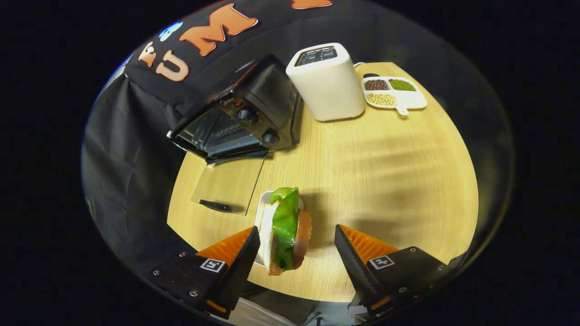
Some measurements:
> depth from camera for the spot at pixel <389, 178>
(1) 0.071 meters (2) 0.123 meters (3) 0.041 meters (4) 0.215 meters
4
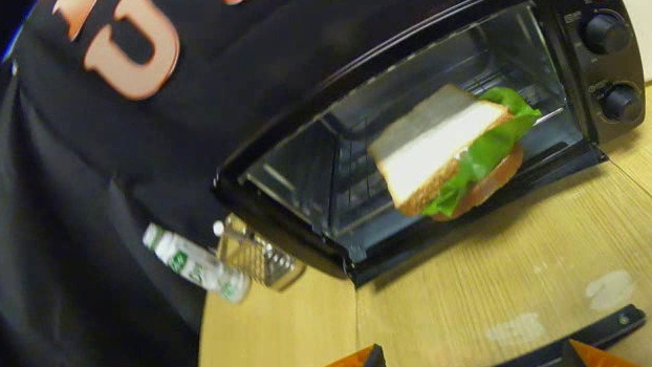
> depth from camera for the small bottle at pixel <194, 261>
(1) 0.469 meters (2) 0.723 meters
1
